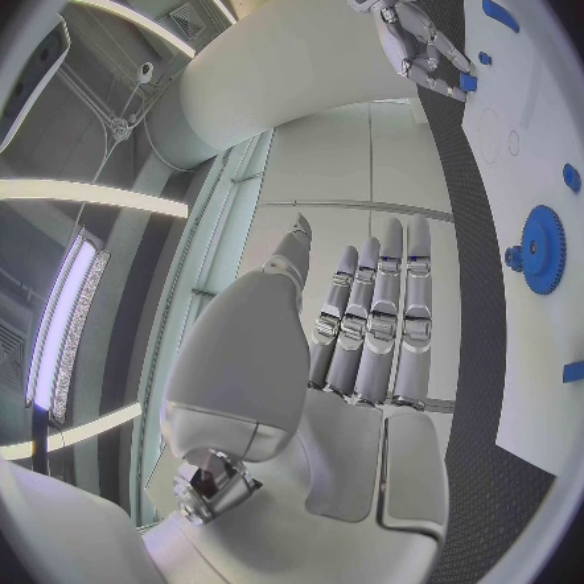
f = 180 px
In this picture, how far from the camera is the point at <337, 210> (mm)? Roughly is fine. 1047 millimeters
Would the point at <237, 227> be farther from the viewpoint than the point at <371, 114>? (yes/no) Yes
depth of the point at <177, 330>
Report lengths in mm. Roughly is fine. 1662 millimeters
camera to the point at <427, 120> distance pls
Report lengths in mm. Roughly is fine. 885 millimeters
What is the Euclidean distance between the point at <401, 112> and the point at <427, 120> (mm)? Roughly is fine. 221 millimeters
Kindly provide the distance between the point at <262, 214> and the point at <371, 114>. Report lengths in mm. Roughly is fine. 1120 millimeters
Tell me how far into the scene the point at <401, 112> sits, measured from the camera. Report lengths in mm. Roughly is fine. 997 millimeters
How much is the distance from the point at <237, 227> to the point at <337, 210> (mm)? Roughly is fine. 1131 millimeters
